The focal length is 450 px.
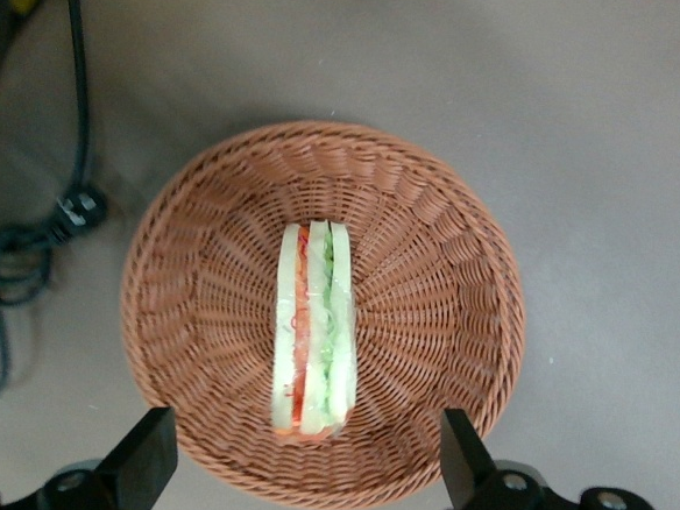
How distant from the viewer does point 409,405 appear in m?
0.373

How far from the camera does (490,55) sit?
0.334 metres

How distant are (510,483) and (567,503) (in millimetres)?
15

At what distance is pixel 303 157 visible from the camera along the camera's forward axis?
325mm

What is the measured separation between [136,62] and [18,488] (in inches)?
16.45

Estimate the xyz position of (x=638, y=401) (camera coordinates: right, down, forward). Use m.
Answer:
(0.248, 0.121, 0.366)

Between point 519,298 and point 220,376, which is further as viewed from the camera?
point 220,376

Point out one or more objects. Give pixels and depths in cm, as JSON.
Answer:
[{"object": "basket", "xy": [459, 266], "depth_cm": 34.5}, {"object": "sandwich", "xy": [310, 331], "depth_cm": 28.7}]

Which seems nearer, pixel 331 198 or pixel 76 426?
pixel 331 198

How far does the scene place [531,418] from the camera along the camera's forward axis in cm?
37.7

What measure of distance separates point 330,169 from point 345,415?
0.176 metres

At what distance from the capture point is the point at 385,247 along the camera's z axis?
352mm

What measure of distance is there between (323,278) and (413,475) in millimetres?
166

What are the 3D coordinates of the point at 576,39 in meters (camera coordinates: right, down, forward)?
(0.171, -0.156, 0.328)

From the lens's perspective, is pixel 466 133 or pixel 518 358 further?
pixel 466 133

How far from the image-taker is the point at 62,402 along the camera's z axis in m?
0.416

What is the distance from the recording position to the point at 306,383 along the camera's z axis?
0.270 m

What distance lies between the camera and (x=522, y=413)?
1.236 ft
